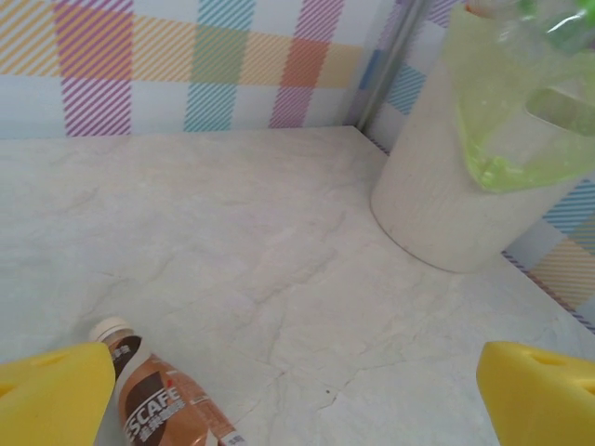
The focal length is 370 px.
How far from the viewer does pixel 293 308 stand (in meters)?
0.407

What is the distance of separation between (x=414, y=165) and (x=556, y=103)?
175 millimetres

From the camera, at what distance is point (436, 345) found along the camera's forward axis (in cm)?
43.1

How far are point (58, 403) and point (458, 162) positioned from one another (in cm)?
45.5

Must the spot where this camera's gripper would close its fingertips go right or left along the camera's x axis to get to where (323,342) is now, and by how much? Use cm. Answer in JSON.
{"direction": "right", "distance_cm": 3.2}

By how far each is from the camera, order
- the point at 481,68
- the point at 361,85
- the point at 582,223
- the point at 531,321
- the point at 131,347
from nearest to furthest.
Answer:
1. the point at 131,347
2. the point at 481,68
3. the point at 531,321
4. the point at 582,223
5. the point at 361,85

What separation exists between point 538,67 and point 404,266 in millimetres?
285

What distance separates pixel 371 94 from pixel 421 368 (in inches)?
23.93

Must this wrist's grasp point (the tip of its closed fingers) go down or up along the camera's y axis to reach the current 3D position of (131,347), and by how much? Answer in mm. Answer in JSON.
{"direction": "down", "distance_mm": 61}

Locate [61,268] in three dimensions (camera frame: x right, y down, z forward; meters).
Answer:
(-0.227, 0.044, 0.356)

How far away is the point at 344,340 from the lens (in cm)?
39.6

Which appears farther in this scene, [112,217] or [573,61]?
[112,217]

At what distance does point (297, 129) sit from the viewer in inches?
29.09

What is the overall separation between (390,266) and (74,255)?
15.27 inches

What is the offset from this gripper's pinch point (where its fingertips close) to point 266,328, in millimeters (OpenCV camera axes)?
(-28, 73, 285)

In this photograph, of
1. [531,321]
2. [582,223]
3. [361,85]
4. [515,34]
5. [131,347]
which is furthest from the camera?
[361,85]

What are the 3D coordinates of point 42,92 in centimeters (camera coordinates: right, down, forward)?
(-32.2, -17.0, 46.5)

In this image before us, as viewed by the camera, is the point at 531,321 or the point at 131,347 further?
the point at 531,321

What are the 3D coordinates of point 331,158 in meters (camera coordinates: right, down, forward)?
(0.074, -0.125, 0.695)

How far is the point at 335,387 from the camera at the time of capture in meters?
0.352

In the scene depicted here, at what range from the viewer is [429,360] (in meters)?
0.411

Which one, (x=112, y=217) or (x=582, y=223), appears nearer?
(x=112, y=217)

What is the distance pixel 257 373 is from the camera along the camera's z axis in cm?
34.0

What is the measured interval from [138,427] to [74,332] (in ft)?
0.412

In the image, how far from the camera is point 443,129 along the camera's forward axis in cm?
44.3

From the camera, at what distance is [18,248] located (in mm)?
357

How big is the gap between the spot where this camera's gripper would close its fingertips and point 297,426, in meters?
0.262
